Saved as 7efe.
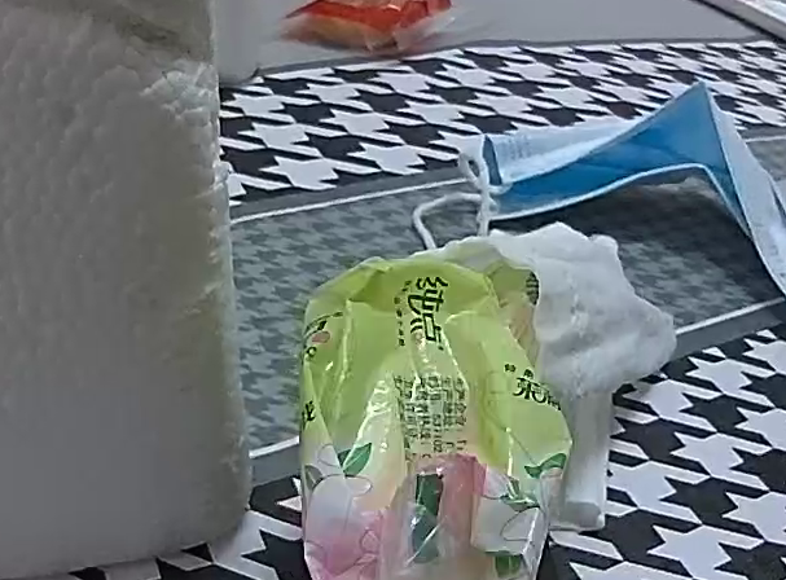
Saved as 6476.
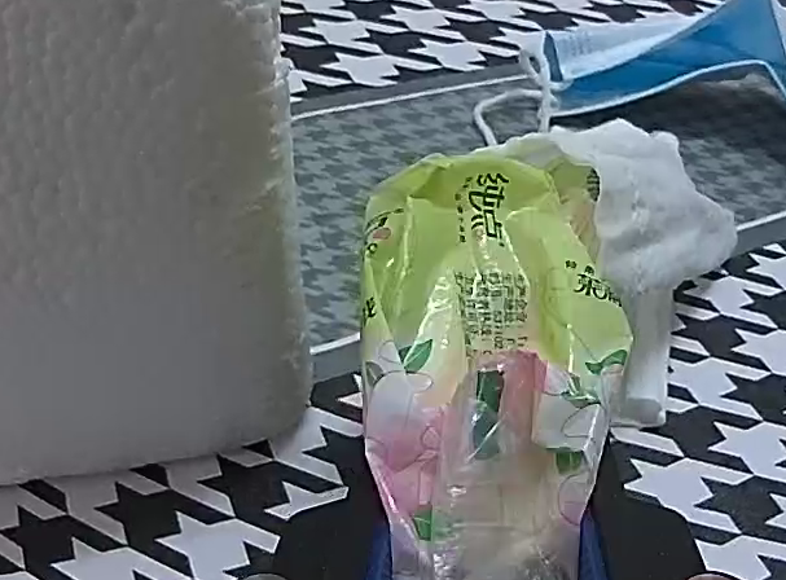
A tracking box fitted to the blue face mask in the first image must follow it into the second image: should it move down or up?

up

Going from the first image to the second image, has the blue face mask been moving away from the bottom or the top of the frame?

the bottom

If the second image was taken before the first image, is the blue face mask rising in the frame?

no

